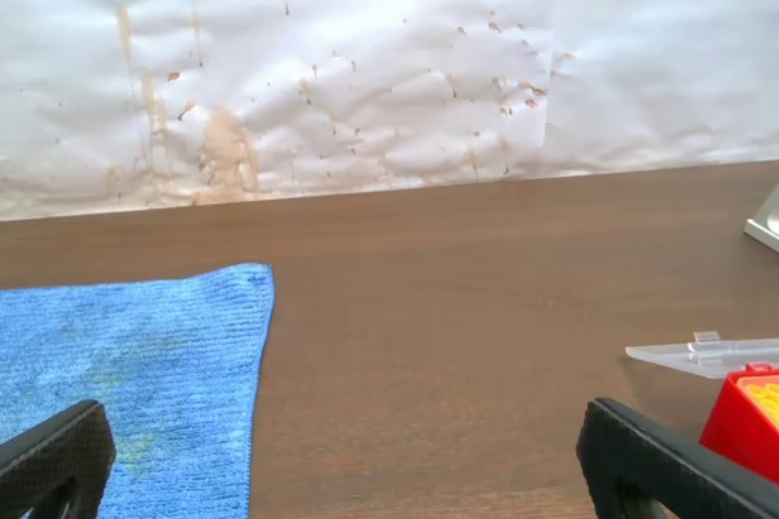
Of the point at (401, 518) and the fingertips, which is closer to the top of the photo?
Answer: the fingertips
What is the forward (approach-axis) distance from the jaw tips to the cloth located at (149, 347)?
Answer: about 22.3 cm
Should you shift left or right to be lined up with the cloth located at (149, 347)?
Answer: left
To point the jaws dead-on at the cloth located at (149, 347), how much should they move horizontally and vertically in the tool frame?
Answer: 15.8 cm to the left / 16.1 cm down
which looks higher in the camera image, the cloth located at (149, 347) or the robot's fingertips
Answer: the cloth located at (149, 347)
